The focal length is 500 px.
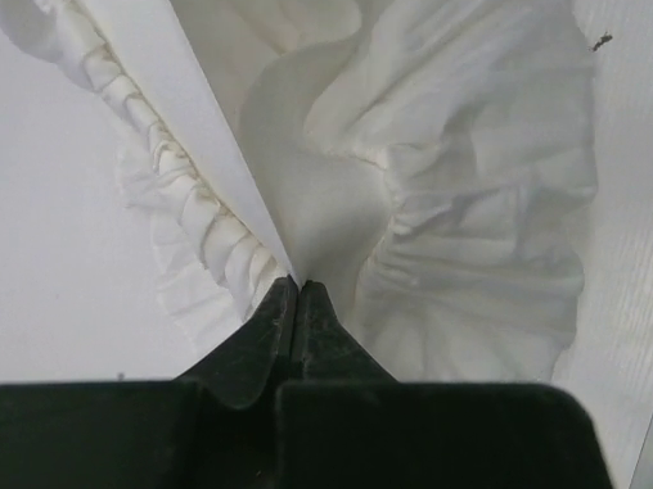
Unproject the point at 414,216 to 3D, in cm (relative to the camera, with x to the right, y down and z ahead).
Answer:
(4.5, -1.5, 25.8)

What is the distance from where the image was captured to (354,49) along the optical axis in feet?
0.890

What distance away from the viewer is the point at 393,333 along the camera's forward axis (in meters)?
0.278

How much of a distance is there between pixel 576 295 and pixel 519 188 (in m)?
0.067

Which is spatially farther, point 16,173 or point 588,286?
point 16,173

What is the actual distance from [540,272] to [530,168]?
5.6 centimetres

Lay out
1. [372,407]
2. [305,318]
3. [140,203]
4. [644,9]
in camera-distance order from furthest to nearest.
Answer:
[140,203], [644,9], [305,318], [372,407]

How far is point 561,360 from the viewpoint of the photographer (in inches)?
10.93

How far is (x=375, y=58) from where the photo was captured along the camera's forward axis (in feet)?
0.883

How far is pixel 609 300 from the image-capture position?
0.267 metres

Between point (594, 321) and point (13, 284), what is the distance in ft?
1.447

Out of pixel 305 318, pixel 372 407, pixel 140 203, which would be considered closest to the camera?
pixel 372 407

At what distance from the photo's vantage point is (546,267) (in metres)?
0.269

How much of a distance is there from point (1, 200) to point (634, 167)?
466 mm

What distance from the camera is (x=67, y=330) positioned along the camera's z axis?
408mm

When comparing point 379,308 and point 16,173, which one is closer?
point 379,308

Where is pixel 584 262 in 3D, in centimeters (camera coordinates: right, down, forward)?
(13.8, 1.0, 26.9)

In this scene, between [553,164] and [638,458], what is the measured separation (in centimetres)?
16.3

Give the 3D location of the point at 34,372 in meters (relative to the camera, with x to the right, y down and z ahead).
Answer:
(-0.250, 0.110, 0.426)

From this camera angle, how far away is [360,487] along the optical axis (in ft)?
0.098

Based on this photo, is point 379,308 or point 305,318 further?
point 379,308

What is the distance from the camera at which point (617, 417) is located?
270 millimetres

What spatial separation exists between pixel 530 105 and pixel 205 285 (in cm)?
23.2
